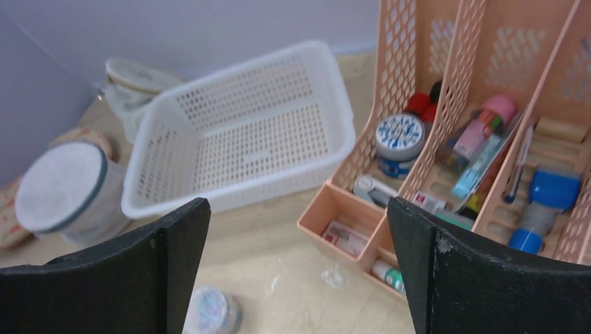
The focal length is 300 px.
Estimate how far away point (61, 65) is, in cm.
82.2
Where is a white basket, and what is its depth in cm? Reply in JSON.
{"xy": [244, 139], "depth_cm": 57.0}
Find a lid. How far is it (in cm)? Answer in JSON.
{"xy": [64, 177], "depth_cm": 49.1}
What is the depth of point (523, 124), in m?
0.29
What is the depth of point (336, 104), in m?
0.43
